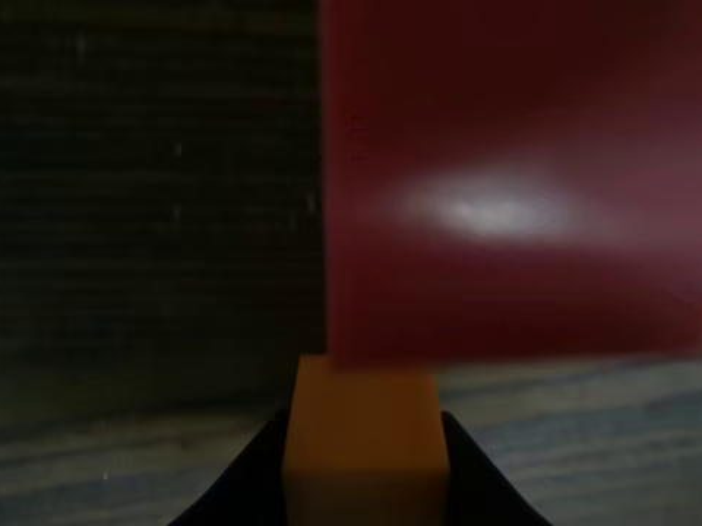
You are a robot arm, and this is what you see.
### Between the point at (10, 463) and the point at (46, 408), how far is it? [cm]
About 2.0 cm.

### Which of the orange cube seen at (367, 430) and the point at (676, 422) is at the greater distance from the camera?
I'd go with the point at (676, 422).

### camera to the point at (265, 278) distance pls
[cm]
Approximately 8.7 cm.

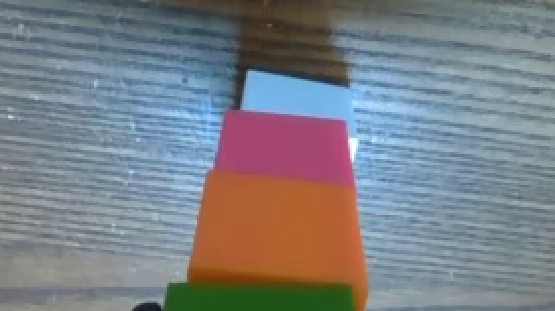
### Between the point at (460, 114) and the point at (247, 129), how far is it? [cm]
About 6.5 cm.

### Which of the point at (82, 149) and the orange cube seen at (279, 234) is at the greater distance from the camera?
I'd go with the point at (82, 149).

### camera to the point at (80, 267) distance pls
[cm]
Approximately 19.4 cm.

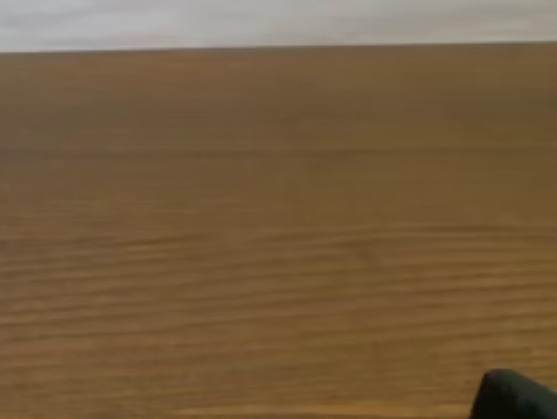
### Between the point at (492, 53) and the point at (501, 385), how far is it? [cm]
About 61.8 cm.

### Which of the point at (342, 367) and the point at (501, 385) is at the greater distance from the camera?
I'd go with the point at (342, 367).

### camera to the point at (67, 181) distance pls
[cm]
Approximately 45.1 cm.

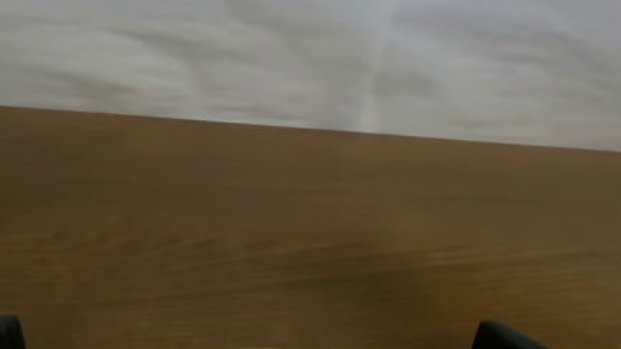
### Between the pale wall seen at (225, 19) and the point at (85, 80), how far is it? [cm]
About 19.8 cm.

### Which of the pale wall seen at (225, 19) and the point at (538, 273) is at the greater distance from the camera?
I'd go with the pale wall seen at (225, 19).

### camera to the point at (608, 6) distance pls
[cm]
Approximately 68.7 cm.

